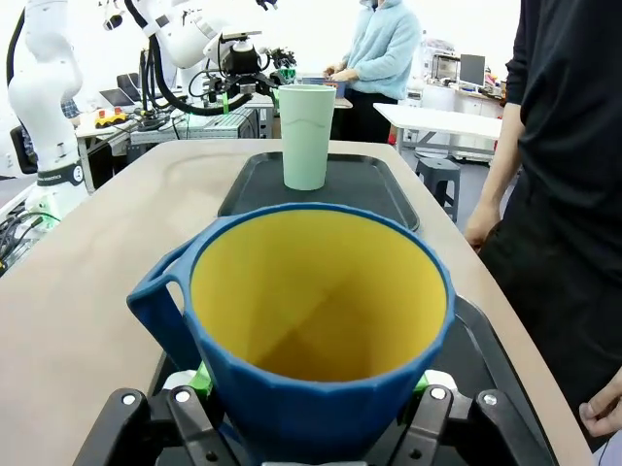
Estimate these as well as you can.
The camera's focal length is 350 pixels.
- deeper object, the spot at (428, 42) vs the spot at (81, 346): spot at (428, 42)
- estimated 3D distance, the spot at (445, 92) to the spot at (453, 71) (meters): 1.13
- camera proximity the spot at (453, 71) vs the spot at (445, 92): spot at (445, 92)
